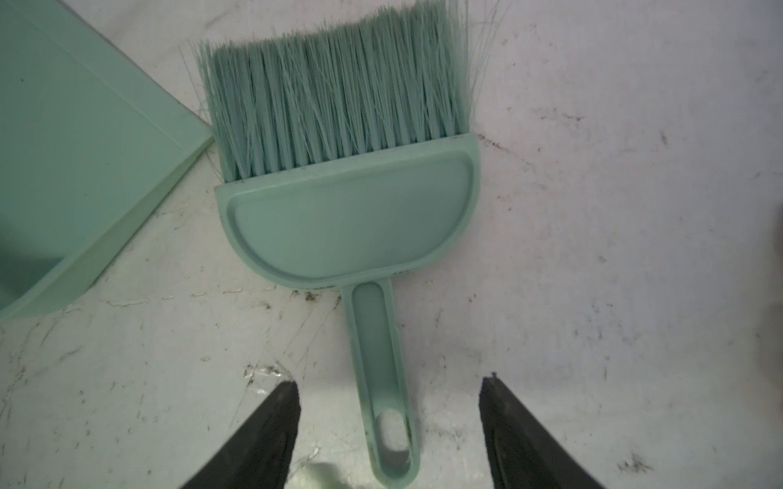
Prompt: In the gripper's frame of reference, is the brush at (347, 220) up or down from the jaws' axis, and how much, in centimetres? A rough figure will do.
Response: Move the gripper 4 cm up.

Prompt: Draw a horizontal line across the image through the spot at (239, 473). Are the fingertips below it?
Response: No.

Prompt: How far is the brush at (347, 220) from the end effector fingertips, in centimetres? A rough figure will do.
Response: Close to 7 cm.

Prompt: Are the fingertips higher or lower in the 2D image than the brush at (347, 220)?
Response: In the 2D image, the fingertips appear lower than the brush at (347, 220).

